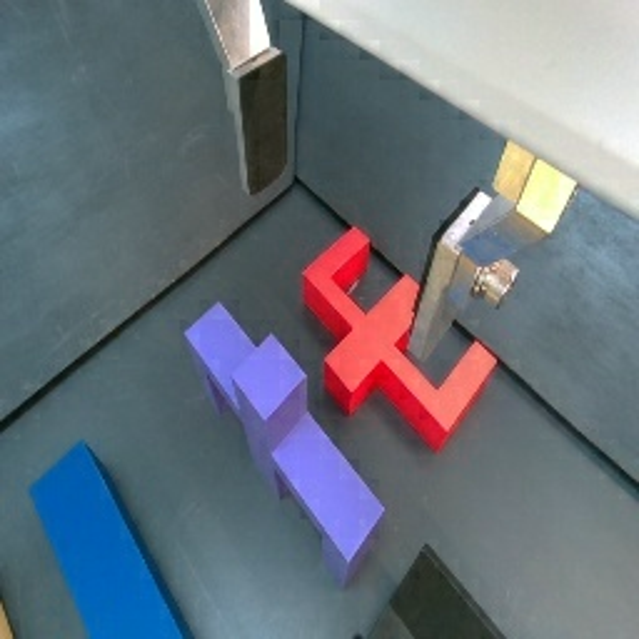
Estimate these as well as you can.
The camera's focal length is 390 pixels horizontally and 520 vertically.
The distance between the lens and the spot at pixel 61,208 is 12.5 inches.
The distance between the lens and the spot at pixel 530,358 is 12.5 inches.
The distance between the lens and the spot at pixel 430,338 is 5.3 inches.
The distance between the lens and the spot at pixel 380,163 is 15.1 inches.
